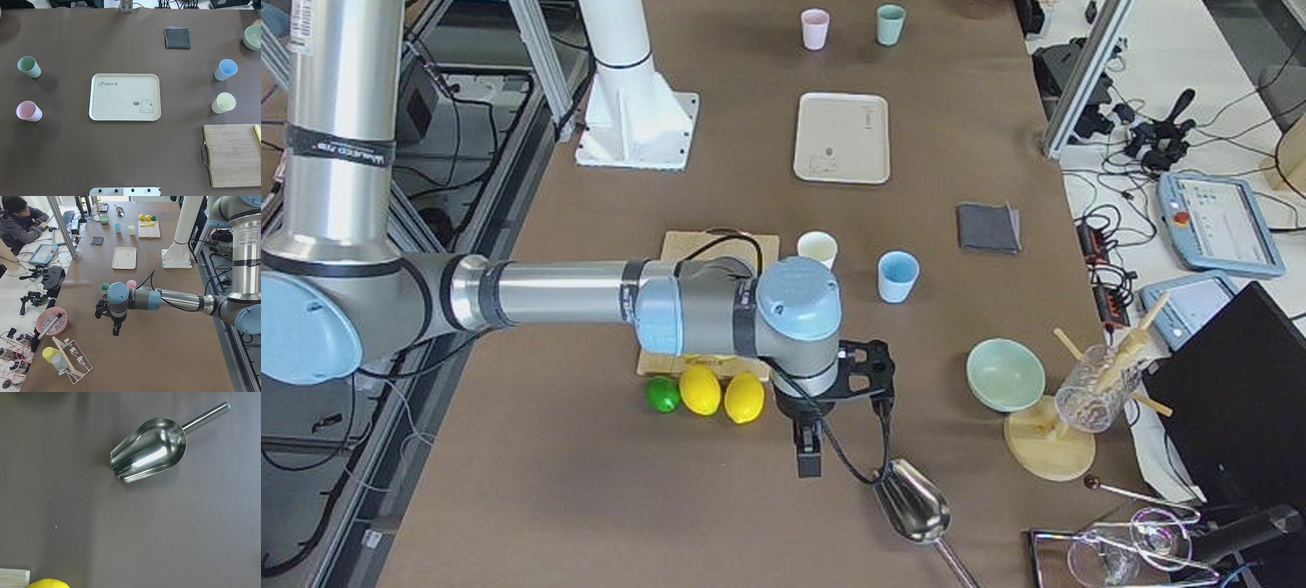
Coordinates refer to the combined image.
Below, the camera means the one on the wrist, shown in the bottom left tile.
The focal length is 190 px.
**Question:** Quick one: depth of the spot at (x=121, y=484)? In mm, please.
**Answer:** It's about 376 mm away.

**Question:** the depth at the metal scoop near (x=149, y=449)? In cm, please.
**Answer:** The camera is 35.7 cm from the metal scoop near (x=149, y=449).

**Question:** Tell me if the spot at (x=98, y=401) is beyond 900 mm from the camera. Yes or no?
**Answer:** no

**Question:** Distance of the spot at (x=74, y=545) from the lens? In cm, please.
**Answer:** Looks like 36.4 cm.

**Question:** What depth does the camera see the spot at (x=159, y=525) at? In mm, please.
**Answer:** Estimated at 376 mm.

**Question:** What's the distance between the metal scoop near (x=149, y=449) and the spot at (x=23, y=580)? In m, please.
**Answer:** Straight line: 0.341 m.

